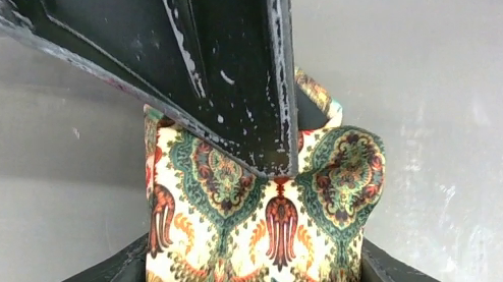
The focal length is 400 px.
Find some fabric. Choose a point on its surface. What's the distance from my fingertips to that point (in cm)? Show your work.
Where the fingertips would meet: pixel (251, 236), depth ≈ 14.9 cm
Fabric: pixel (254, 261), depth ≈ 10.6 cm
Ahead = object depth - fingertip depth = 10.6 - 14.9 = -4.3 cm
Right of the fingertips ≈ 0.1 cm
Down from the fingertips ≈ 0.1 cm
Straight-line distance = sqrt(ahead^2 + right^2 + down^2) = sqrt((-4.3)^2 + 0.1^2 + 0.1^2) = 4.3 cm
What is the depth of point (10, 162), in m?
0.157
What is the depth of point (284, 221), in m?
0.107
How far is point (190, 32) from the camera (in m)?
0.090
